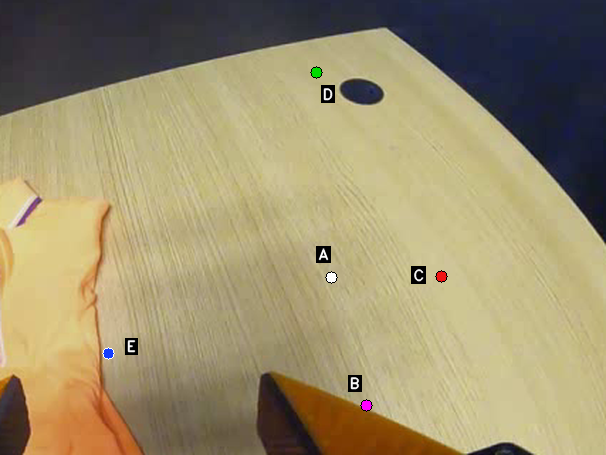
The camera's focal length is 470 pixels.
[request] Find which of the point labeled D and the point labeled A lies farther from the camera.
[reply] The point labeled D is further away.
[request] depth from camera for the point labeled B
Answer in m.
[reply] It's about 0.314 m away.
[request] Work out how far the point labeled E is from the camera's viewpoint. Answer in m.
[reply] 0.318 m, roughly.
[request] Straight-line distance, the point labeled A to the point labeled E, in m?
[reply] Best guess: 0.192 m.
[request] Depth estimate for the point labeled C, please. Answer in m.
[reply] 0.386 m from the camera.
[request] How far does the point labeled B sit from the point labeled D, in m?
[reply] 0.446 m
